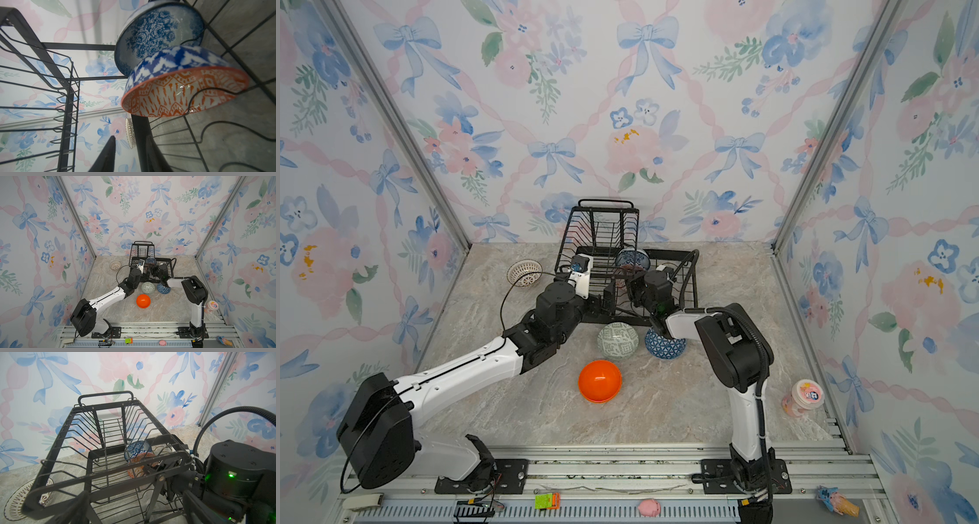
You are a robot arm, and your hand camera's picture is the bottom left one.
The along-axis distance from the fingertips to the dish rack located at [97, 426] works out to 27.6cm.
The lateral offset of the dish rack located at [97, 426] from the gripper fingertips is 13.3cm left.
